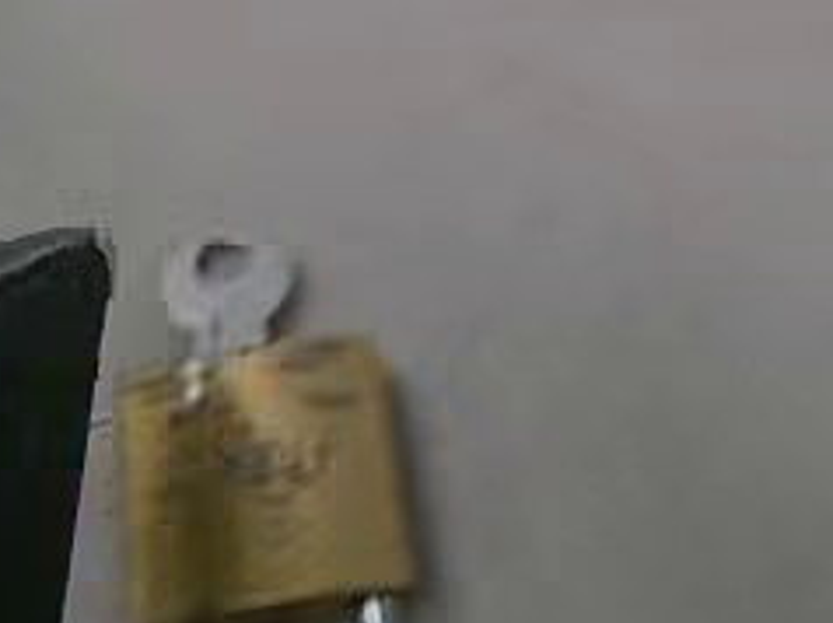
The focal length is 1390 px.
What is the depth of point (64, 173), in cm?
13.5
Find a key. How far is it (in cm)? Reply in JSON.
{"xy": [257, 449], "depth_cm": 11.7}
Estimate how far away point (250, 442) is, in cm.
11.7
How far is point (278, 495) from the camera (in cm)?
11.5
